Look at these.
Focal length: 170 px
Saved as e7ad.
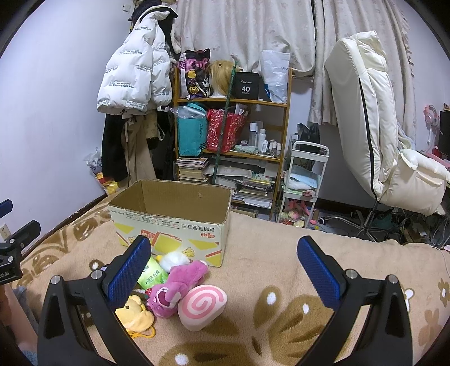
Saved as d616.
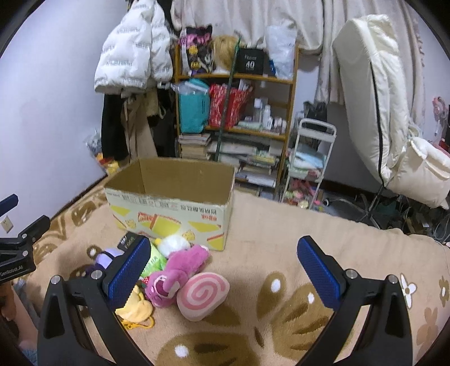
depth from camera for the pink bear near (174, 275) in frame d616 Close to 20.3 cm.
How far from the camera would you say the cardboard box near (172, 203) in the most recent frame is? About 26.5 cm.
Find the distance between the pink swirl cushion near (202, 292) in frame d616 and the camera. Close to 20.4 cm.
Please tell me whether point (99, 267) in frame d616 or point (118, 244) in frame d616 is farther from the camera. I think point (118, 244) in frame d616.
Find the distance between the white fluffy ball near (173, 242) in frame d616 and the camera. It's roughly 27.3 cm from the lens.
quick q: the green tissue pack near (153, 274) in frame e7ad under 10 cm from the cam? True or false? False
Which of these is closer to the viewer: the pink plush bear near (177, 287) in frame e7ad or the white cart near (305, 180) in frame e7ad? The pink plush bear, by the look of it.
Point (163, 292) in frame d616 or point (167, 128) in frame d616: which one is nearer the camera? Point (163, 292) in frame d616 is nearer.
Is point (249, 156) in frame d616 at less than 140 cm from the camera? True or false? True
